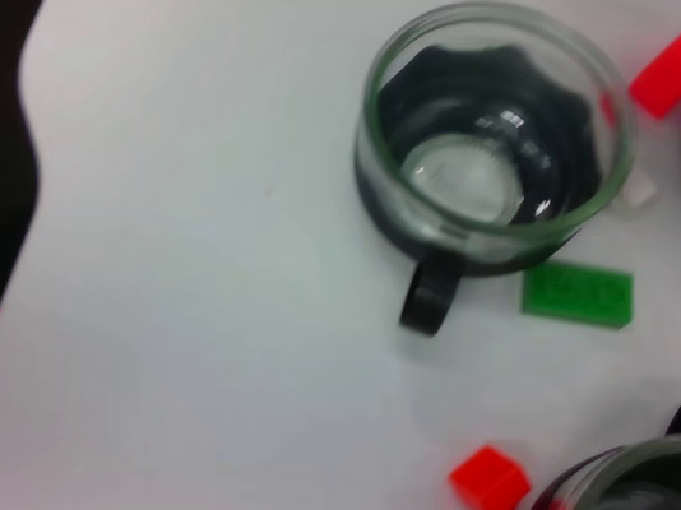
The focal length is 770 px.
How much distance separates the camera from the red block at (x=489, y=483)? Answer in a sentence.
The photo places the red block at (x=489, y=483) at a depth of 224 mm.
How much distance separates the camera from the green block at (x=578, y=295)? Answer in a sentence.
The photo places the green block at (x=578, y=295) at a depth of 250 mm.
How much distance separates the camera from the teacup? Answer in a sentence.
The photo places the teacup at a depth of 267 mm.
Estimate the green block at (x=578, y=295)'s real width, not how big it looks in the image. Answer in a sentence.
A grasp on the green block at (x=578, y=295) requires a jaw opening of about 19 mm.
What is the longest measurement of the green block at (x=578, y=295)? Answer in a sentence.
At its longest, the green block at (x=578, y=295) measures roughly 35 mm.
